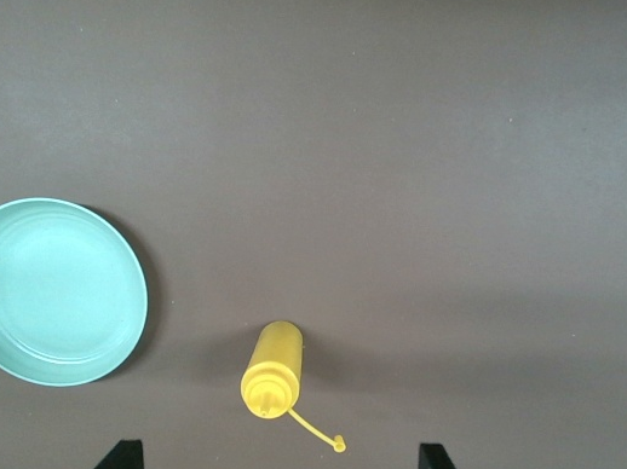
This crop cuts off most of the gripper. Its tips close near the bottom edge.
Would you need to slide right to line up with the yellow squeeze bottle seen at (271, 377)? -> No.
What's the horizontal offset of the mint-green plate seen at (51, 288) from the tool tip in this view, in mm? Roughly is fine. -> 268 to the left
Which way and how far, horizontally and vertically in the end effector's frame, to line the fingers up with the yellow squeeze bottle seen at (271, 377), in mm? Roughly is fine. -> 22 to the left, 36 down
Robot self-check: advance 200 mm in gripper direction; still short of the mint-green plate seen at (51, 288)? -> Yes.
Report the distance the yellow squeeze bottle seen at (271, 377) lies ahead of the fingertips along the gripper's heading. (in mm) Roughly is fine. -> 197
